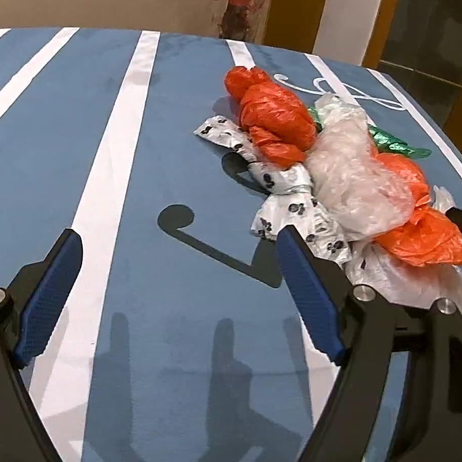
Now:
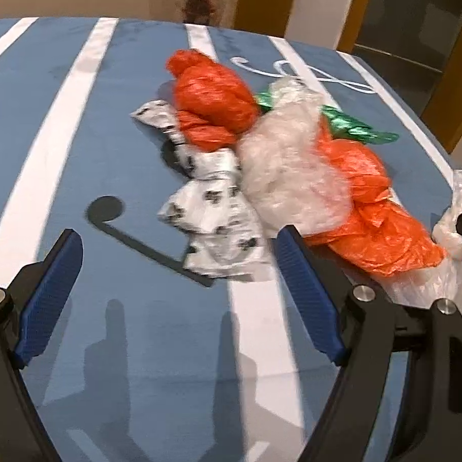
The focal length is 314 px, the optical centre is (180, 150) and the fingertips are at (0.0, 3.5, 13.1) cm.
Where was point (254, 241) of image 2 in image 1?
[340, 244]
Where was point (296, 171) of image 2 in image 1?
[363, 179]
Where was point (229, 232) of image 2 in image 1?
[317, 239]
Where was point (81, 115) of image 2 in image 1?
[139, 127]
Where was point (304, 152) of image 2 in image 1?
[366, 161]
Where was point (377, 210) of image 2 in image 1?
[417, 213]
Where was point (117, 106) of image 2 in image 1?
[174, 121]
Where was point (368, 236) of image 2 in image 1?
[406, 233]
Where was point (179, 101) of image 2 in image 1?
[248, 118]
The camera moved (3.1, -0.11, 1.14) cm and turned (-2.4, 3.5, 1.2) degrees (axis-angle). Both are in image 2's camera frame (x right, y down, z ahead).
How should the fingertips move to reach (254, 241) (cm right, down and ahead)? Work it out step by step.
Same point in image 1: (340, 244)
Lens distortion: too large to triangulate
Depth ≈ 15.6 cm
Right of the camera ≈ 3.8 cm
Down from the camera ≈ 4.8 cm
From the fingertips = (right, down, depth) - fingertips = (3.8, 4.8, 15.6) - (0.0, 3.5, 13.1) = (3.8, 1.3, 2.5) cm
Between the fingers? no
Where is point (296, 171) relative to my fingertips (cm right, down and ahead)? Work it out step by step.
Same point in image 1: (363, 179)
Lens distortion: too large to triangulate
Depth ≈ 16.6 cm
Right of the camera ≈ 6.4 cm
Down from the camera ≈ 1.2 cm
From the fingertips = (right, down, depth) - fingertips = (6.4, 1.2, 16.6) - (0.0, 3.5, 13.1) = (6.4, -2.3, 3.5) cm
Between the fingers? no
